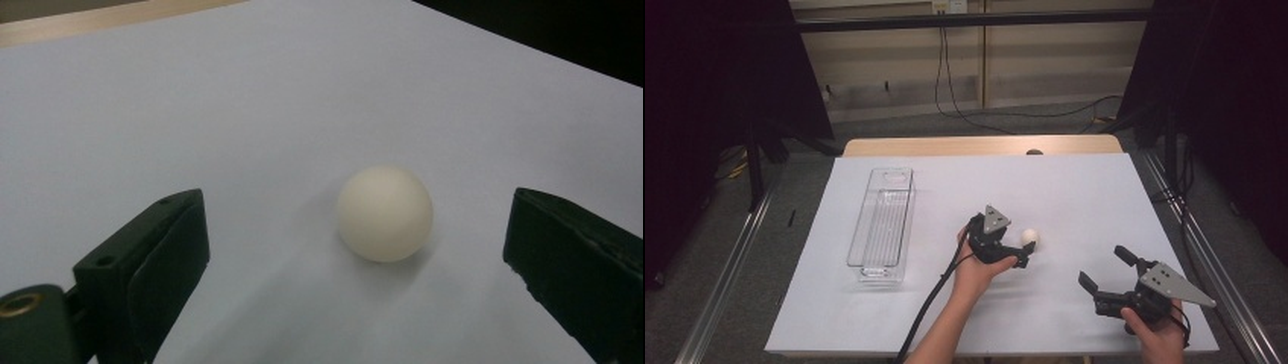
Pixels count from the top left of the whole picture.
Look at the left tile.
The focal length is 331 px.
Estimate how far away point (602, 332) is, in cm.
5.8
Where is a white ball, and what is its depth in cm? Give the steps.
Position in the image: (385, 213)
Edges: (336, 213), (432, 213)
Span in the image = 432 − 336 = 96 px
Actual span ≈ 3.8 cm
Depth = focal length × actual span ÷ span in the image = 331 × 3.8 ÷ 96 = 13.1 cm
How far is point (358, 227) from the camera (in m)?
0.127
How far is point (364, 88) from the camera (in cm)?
24.6
